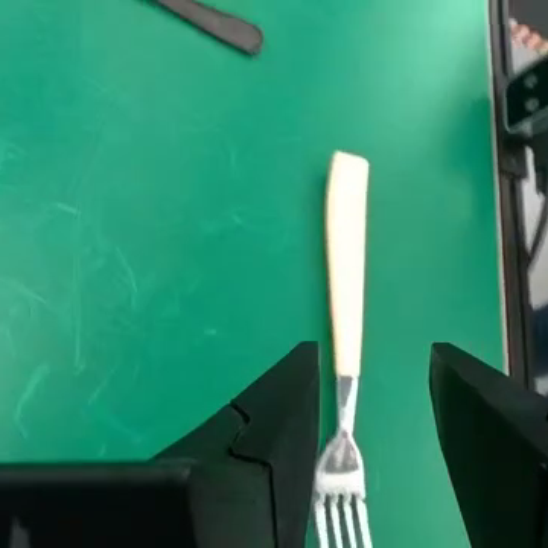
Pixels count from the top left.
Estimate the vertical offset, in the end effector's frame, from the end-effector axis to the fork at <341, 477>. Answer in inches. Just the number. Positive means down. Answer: 4
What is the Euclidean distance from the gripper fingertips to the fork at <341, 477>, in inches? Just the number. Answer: 5
